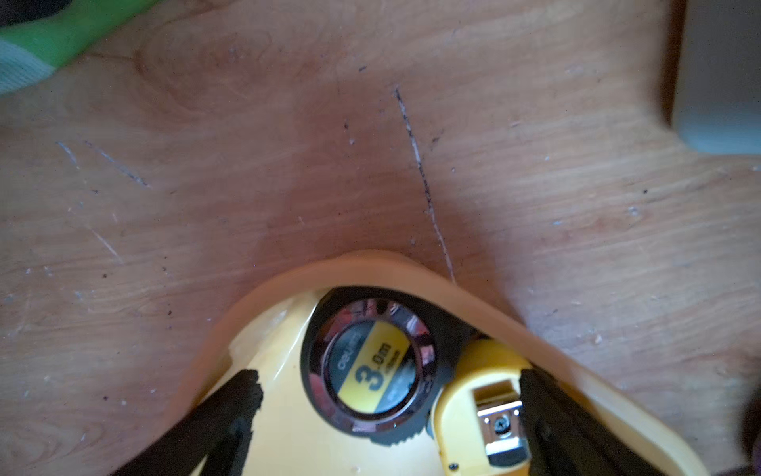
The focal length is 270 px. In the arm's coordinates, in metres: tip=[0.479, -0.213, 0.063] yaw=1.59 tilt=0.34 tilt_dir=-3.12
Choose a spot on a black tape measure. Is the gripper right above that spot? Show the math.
Black tape measure: at (384, 344)
Spot straight below the gripper: (382, 372)
Offset right in the image ≈ 0.001 m
Offset up in the image ≈ 0.011 m
Image right, in the arm's axes = (cos(yaw), sin(yaw)) = (cos(1.59), sin(1.59)) = (-0.019, 1.000)
Image up, in the arm's axes = (-sin(yaw), cos(yaw)) = (-1.000, -0.019)
Move = offset right · image right + offset up · image up = 0.001 · (-0.019, 1.000) + 0.011 · (-1.000, -0.019) = (-0.011, 0.001) m
Target = tip + move = (0.479, -0.213) + (-0.011, 0.001) = (0.468, -0.212) m
Length of the move = √((-0.011)² + 0.001²) = 0.011 m
Lined up (within 0.02 m)? 0.011 < 0.02, so yes
